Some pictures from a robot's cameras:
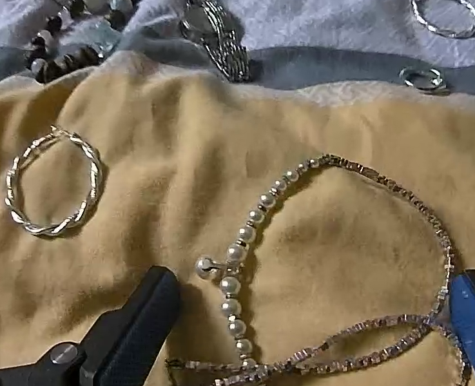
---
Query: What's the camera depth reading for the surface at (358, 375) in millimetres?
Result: 92
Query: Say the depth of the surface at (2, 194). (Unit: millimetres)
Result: 132
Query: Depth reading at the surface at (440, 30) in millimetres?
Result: 166
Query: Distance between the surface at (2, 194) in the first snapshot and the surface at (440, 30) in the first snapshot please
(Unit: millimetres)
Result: 209
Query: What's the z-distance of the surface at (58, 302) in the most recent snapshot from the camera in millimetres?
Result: 111
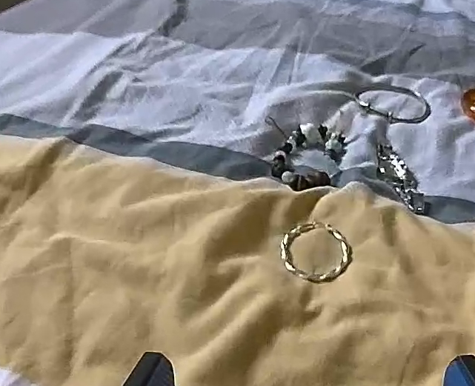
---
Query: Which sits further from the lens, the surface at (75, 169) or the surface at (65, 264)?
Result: surface at (75, 169)
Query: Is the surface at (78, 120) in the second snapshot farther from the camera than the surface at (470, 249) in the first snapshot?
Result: yes
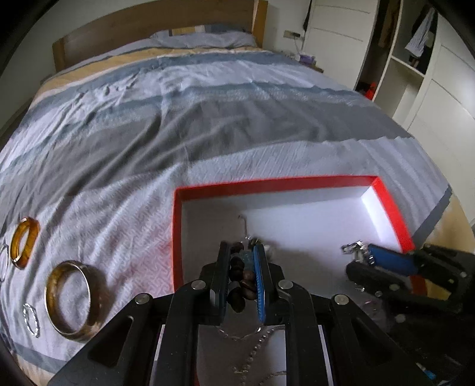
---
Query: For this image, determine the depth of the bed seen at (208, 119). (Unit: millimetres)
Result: 252
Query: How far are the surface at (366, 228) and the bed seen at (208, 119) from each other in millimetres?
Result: 256
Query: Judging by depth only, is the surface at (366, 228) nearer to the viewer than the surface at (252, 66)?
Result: yes
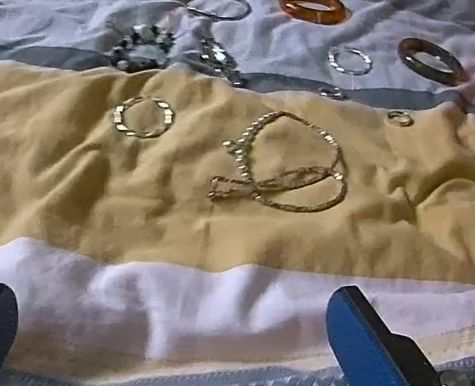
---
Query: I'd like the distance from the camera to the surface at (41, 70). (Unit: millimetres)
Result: 324
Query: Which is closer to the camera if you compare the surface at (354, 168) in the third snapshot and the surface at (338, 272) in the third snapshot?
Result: surface at (338, 272) in the third snapshot
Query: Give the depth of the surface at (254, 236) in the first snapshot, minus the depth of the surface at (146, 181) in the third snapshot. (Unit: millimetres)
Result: -61
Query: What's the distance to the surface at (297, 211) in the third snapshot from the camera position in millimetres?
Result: 169
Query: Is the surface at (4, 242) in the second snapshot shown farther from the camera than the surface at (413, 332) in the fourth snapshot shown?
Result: yes
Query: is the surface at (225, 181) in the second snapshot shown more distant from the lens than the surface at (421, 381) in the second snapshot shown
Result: yes
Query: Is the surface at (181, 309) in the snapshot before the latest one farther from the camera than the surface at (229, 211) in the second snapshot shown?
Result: no
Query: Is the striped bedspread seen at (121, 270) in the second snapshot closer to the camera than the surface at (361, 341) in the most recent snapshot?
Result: no
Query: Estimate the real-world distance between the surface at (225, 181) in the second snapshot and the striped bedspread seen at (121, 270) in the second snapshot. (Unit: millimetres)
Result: 93
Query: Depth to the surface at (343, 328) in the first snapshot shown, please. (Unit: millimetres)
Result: 98
